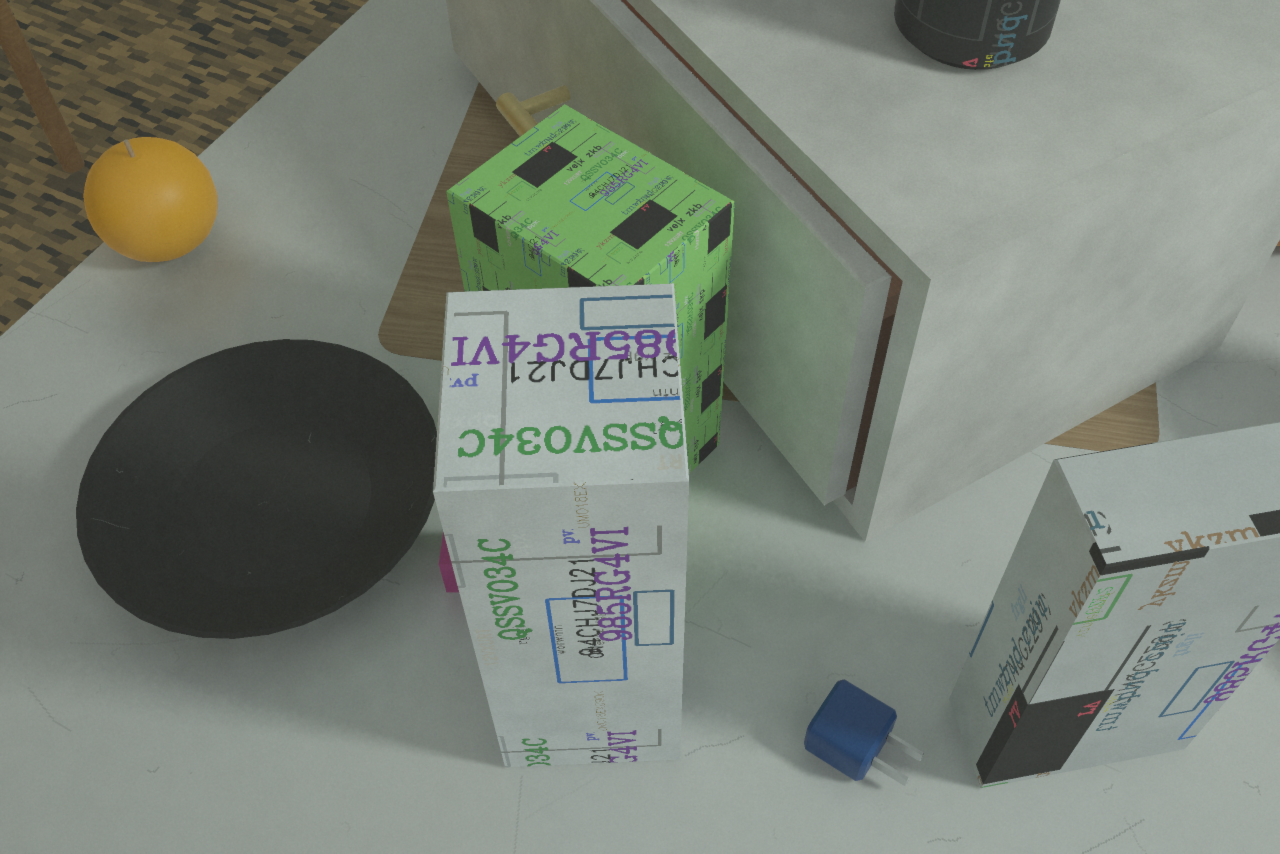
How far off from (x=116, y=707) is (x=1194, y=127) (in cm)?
50.4

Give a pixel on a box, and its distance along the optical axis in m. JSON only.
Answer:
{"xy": [1127, 606], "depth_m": 0.399}

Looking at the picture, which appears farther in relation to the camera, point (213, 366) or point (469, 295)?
point (213, 366)

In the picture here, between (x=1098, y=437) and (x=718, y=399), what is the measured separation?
19.3 cm

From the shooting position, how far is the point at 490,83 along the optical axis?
75.0 centimetres

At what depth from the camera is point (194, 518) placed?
59.7 cm

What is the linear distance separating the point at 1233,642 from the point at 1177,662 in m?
0.020

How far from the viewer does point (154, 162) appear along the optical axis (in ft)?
2.167

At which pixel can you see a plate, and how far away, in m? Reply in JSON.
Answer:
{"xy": [257, 489], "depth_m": 0.606}

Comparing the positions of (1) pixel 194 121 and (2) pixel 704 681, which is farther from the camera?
(1) pixel 194 121

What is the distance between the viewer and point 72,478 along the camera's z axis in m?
0.616

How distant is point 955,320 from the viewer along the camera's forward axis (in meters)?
0.478

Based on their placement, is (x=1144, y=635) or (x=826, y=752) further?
(x=826, y=752)

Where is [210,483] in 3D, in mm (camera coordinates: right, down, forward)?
(-207, 27, 608)

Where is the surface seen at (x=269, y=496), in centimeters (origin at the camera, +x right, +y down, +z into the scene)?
(-17.7, 3.3, 60.3)

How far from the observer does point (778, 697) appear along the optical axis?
54.3 centimetres

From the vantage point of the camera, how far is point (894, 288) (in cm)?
66.1

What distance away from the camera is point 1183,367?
0.648 m

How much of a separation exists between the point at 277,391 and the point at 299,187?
16.1 cm
